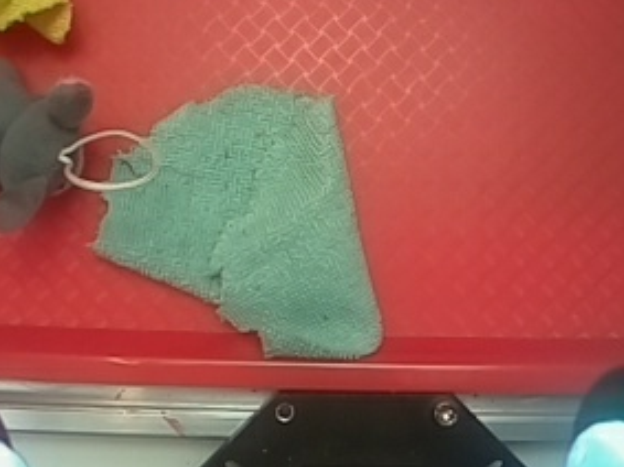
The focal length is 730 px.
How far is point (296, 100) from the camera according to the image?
0.932 feet

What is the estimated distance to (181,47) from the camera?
0.941 feet

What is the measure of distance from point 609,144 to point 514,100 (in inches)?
1.65

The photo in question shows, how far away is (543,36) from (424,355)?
5.36 inches

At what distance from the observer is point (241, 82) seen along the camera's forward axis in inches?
11.30

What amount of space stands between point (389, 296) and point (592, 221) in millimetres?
86

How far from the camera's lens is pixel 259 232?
27.9cm

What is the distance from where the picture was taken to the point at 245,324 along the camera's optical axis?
0.922 ft

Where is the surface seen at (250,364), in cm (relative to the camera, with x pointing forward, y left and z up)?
(27.7, 2.3, -4.9)

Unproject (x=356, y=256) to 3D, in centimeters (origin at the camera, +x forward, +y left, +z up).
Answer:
(27.8, -1.7, -0.9)

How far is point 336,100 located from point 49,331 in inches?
5.74

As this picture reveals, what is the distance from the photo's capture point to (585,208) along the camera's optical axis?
0.958 ft

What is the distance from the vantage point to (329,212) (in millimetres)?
278

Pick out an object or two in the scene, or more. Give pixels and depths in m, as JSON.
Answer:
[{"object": "animal", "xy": [5, 142], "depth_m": 0.245}, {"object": "blue cloth", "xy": [254, 210], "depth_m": 0.280}]

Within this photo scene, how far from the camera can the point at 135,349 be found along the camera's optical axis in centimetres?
27.9
